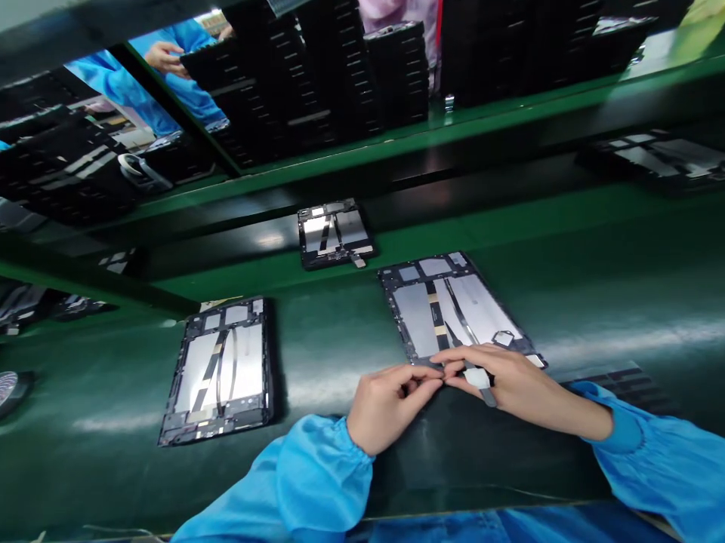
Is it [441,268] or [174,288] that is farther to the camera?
[174,288]

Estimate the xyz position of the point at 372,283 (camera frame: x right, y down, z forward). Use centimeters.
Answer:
(1.8, 2.8, 43.7)

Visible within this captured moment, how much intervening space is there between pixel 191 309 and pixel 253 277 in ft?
0.471

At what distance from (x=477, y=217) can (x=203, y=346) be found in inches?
23.50

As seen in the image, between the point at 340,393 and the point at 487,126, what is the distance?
39.06 inches

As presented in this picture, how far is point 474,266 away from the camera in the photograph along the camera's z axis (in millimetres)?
388

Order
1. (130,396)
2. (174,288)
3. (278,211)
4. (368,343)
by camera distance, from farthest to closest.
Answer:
(278,211) → (174,288) → (130,396) → (368,343)

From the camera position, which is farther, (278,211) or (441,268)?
(278,211)

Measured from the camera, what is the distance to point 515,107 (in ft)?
2.528

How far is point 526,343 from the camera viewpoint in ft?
0.967

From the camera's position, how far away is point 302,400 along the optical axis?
0.331 m

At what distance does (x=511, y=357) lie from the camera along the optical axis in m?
0.240

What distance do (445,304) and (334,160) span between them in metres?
0.767

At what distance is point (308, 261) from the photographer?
476mm

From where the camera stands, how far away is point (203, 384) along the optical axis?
35.5cm

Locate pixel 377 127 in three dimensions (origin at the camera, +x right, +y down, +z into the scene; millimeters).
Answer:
(50, -644, 816)

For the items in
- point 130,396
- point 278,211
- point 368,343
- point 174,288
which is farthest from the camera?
point 278,211

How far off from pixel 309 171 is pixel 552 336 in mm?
885

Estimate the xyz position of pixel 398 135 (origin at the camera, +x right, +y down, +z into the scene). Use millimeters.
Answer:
(123, -612, 818)

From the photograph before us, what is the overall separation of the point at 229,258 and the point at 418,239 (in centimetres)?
47.7

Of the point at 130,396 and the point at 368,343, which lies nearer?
the point at 368,343

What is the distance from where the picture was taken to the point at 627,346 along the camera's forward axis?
296mm

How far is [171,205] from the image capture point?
0.926 meters
